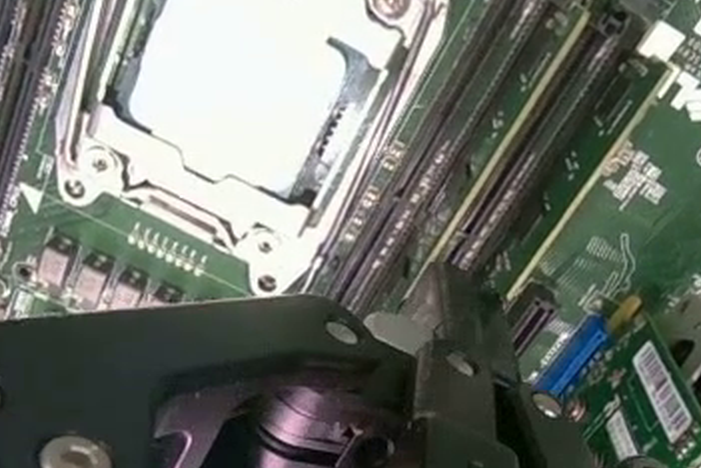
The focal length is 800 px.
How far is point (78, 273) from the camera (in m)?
0.220
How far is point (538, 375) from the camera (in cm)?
23.5
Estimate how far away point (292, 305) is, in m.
0.119
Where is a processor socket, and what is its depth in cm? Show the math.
Location: (250, 59)
Edge pixels: (78, 41), (394, 124)
Size in the image = √((394 - 78)² + (124 - 41)²) = 327 px
Physical size ≈ 7.8 cm
Distance = focal length · physical size / size in the image = 800 · 7.8 / 327 = 19.1 cm
